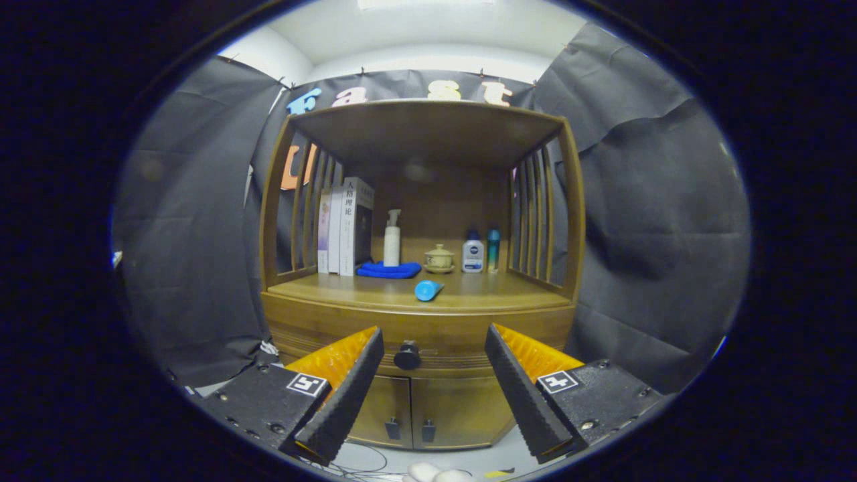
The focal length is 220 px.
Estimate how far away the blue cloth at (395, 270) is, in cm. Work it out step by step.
Actual size ~ 15.6 cm
Opposite edges: (357, 269), (420, 271)
Size in pixels = sqrt((420 - 357)**2 + (271 - 269)**2) = 63 px
Distance = focal length * actual size / size in pixels = 220 * 15.6 / 63 = 54.5 cm
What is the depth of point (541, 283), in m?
0.419
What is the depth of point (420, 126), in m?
0.383
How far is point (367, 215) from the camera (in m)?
0.582
